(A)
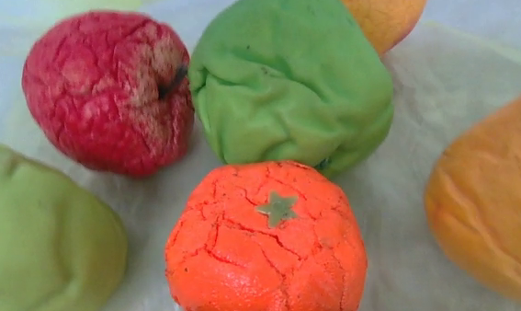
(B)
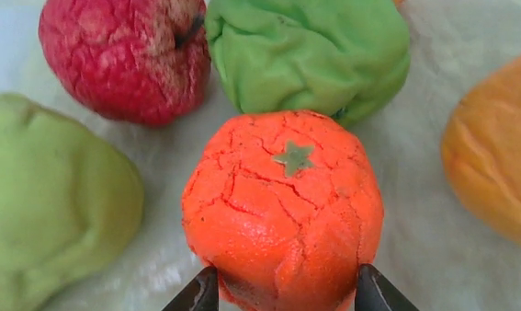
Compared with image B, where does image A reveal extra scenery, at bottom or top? top
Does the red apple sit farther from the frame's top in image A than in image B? yes
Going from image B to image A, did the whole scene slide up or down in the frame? down
